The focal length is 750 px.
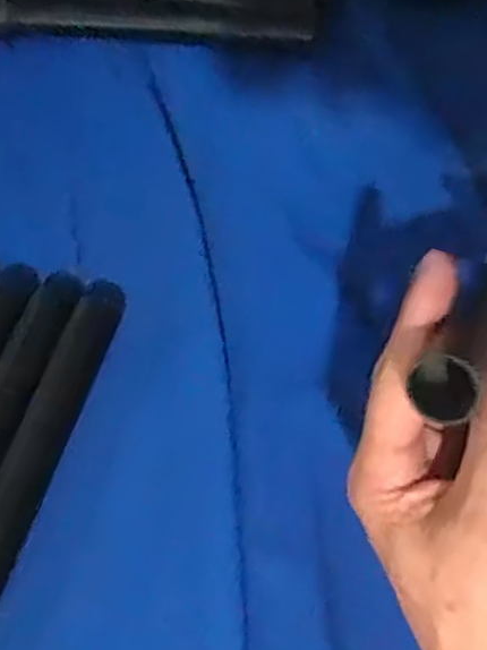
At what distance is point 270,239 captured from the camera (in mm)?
432

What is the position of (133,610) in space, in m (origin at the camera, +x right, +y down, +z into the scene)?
(-0.049, 0.128, 0.343)

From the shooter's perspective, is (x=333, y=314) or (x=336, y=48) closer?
(x=333, y=314)

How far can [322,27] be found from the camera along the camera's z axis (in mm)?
517

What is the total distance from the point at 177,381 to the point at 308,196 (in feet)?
0.46

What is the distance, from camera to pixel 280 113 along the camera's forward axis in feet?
1.58

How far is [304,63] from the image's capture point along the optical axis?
0.50 m

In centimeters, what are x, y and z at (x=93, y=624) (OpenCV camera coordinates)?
(-6.6, 13.4, 34.3)

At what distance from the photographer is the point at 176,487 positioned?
373mm

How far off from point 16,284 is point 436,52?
1.007ft

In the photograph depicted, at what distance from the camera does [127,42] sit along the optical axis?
53.0cm

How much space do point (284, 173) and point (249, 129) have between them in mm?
40

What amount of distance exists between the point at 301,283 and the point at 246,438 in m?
0.09

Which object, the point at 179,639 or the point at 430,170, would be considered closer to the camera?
the point at 179,639

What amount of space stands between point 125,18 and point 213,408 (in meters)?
0.30

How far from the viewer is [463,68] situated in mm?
483

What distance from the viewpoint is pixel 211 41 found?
51.7 cm

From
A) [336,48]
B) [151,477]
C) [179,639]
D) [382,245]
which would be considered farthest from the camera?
[336,48]

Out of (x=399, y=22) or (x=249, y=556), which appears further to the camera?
(x=399, y=22)

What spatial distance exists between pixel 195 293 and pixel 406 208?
0.444ft

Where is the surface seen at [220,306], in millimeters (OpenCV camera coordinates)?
(-12, -10, 402)

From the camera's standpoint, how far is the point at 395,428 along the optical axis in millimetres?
262

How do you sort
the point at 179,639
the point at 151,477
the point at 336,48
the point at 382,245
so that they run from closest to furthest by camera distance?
the point at 179,639, the point at 151,477, the point at 382,245, the point at 336,48
